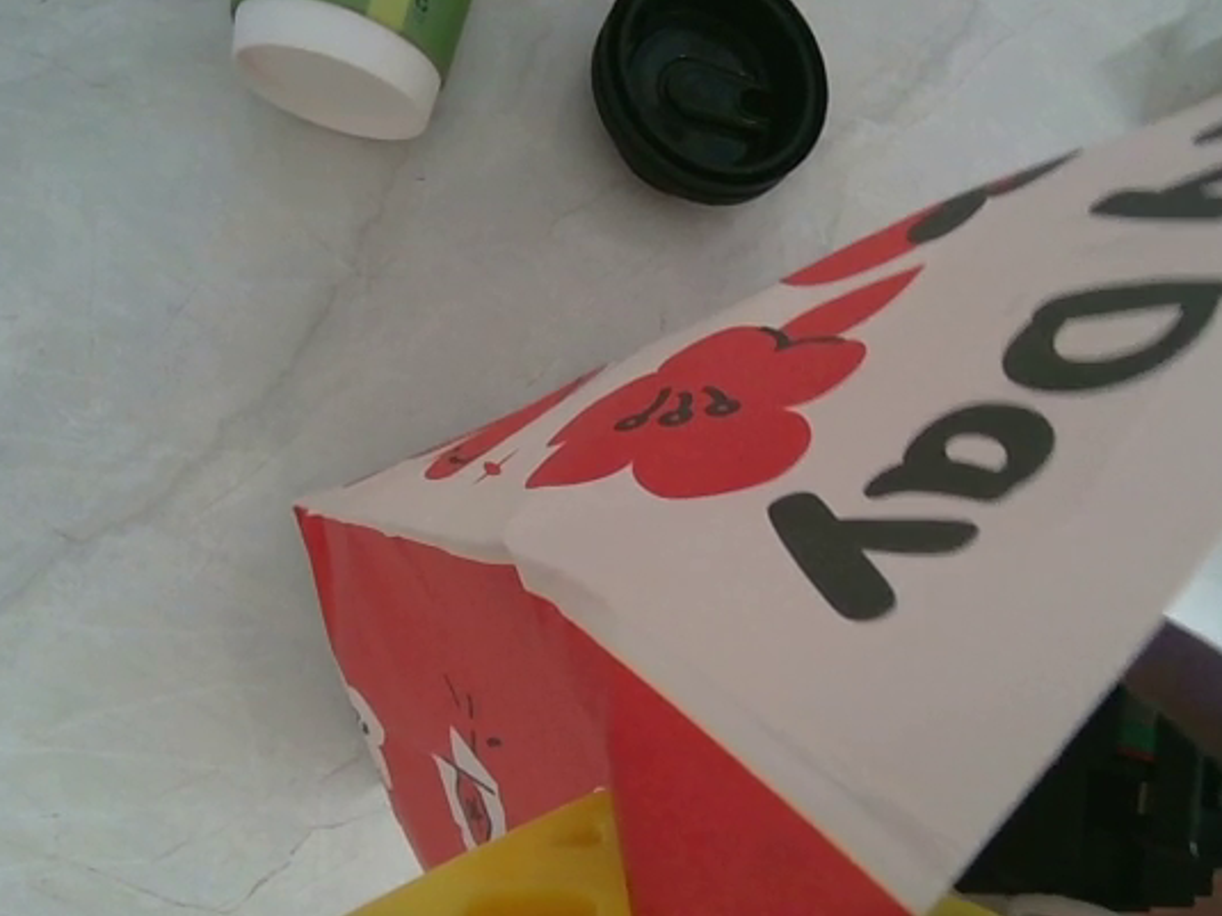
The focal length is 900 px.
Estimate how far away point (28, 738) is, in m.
0.271
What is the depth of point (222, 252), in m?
0.300
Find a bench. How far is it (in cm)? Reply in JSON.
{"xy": [145, 407], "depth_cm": 28.8}
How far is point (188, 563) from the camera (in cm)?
28.9
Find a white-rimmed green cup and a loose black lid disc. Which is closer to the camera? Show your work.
White-rimmed green cup: pixel (362, 10), depth ≈ 25.7 cm
Loose black lid disc: pixel (706, 71), depth ≈ 34.6 cm
Comparison: 25.7 < 34.6
Closer to the camera: white-rimmed green cup
